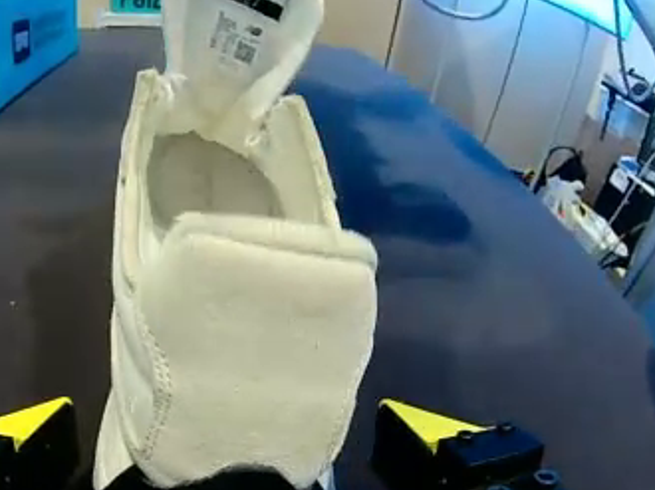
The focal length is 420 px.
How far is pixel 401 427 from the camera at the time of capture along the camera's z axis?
0.094 metres

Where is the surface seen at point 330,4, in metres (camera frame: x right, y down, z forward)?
(0.077, -1.240, 1.940)

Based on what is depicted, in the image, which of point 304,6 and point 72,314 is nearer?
point 304,6

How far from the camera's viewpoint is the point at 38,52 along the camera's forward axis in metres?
0.431

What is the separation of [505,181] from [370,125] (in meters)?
0.184

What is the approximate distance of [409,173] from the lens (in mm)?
425

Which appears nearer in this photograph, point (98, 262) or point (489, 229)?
point (98, 262)

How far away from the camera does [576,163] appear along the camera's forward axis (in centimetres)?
235.3

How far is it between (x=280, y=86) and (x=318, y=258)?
12.3cm

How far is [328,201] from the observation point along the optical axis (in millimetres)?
147

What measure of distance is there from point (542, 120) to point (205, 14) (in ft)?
9.347

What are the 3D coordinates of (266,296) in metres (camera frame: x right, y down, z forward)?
(-0.010, 0.009, 0.072)

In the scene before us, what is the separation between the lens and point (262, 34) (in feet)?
0.563

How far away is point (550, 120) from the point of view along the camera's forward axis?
8.093 ft

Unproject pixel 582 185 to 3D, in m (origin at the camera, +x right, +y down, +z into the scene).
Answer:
(1.607, -0.354, 2.238)

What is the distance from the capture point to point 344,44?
2069 mm

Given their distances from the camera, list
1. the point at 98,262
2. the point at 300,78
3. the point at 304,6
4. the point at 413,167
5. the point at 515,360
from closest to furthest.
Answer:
1. the point at 304,6
2. the point at 98,262
3. the point at 515,360
4. the point at 413,167
5. the point at 300,78

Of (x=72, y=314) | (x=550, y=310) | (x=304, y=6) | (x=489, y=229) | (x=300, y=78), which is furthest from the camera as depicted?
(x=300, y=78)

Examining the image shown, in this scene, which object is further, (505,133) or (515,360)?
(505,133)

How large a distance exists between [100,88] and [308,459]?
52.9cm

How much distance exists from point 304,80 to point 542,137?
248.6cm

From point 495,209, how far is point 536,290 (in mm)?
123

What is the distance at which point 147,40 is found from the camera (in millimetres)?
734
